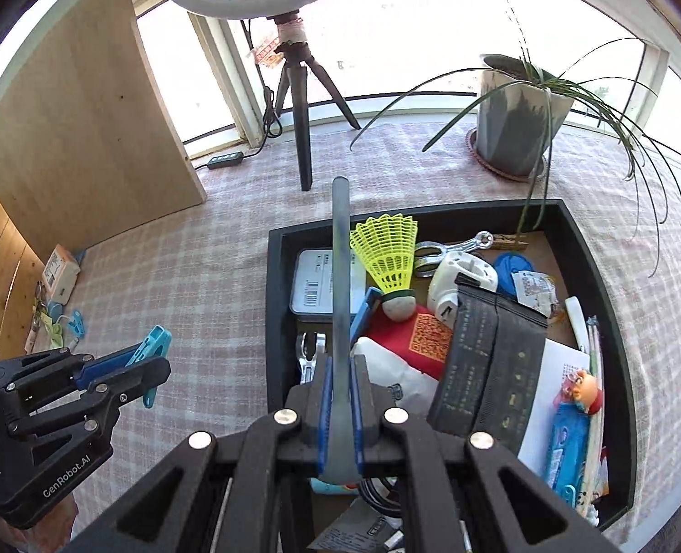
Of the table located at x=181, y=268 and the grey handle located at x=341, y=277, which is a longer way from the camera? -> the table
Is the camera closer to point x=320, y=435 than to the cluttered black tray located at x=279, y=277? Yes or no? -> yes
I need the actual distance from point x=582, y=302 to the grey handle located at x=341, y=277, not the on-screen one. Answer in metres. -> 0.257 metres
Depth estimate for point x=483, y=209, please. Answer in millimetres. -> 236 millimetres
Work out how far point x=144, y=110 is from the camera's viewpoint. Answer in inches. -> 9.4 inches
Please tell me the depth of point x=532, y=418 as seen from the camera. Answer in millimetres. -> 137 millimetres
